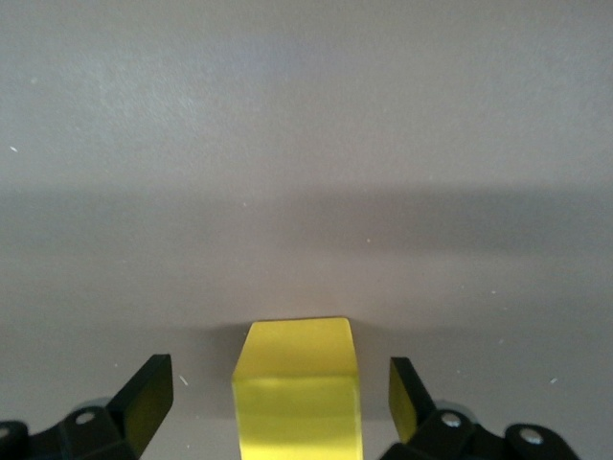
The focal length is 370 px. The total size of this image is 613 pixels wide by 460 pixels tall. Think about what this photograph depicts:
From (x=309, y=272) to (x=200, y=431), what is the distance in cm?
11.5

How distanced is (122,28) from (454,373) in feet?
0.756

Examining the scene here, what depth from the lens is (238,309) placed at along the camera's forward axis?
191 millimetres

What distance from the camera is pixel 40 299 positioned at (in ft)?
0.639

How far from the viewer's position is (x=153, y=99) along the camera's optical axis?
169mm

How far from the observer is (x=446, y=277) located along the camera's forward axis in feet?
0.594

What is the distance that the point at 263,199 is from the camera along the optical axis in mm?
177

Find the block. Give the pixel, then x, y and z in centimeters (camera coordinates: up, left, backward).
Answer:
(298, 383), at (-5.8, 0.4, -14.2)

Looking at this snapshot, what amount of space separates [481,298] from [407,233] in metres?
0.050

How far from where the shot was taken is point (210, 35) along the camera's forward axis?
0.162 m

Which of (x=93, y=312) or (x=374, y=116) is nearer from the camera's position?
(x=374, y=116)

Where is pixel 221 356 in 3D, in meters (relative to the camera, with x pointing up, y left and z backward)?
(-0.067, 0.047, -0.197)

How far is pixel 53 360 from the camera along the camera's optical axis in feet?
0.666

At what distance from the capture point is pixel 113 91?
0.555 ft

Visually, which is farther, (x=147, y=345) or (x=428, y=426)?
(x=147, y=345)

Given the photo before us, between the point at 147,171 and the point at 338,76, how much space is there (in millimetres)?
100

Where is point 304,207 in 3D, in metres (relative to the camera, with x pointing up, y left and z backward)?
(0.011, 0.002, -0.177)

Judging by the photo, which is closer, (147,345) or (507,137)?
(507,137)
